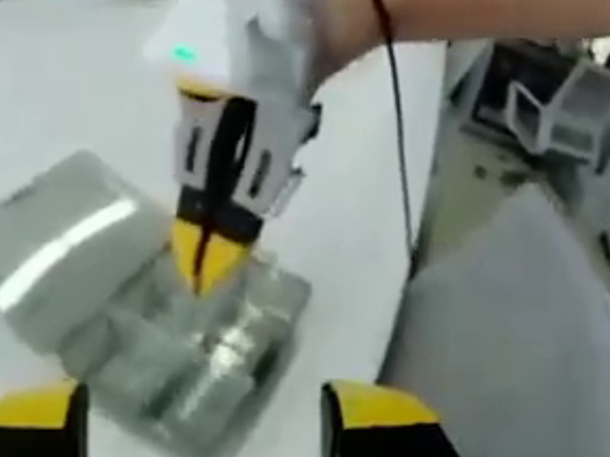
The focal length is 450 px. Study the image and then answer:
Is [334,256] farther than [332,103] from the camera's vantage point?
No

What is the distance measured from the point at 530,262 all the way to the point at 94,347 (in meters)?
0.33

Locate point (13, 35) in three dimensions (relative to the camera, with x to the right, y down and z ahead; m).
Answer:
(-0.598, -0.411, 0.744)

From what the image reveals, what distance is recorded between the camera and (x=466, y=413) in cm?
29.8

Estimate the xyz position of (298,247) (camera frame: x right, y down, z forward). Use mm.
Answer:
(-6, 19, 458)

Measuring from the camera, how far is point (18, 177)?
16.50 inches

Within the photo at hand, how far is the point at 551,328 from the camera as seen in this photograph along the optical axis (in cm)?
28.0

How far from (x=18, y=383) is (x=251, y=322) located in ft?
0.57

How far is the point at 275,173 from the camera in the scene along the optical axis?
0.24 meters

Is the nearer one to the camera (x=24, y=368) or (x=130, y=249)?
(x=24, y=368)

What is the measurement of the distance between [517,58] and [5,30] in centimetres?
266.7

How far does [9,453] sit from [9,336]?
277 millimetres

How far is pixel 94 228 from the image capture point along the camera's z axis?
0.33 meters

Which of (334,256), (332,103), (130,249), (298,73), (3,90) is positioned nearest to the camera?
(298,73)

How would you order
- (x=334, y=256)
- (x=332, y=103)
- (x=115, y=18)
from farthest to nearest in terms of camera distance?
(x=115, y=18), (x=332, y=103), (x=334, y=256)

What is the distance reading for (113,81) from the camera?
655 millimetres

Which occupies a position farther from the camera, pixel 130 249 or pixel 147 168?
pixel 147 168

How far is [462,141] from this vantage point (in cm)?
285.6

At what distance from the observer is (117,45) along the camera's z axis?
786mm

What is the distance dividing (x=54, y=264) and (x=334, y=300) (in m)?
0.24

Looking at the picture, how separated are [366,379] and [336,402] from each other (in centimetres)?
27.1

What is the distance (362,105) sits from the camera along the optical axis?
812 mm

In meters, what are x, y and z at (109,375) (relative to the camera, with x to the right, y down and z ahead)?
(-0.121, 0.097, 0.261)
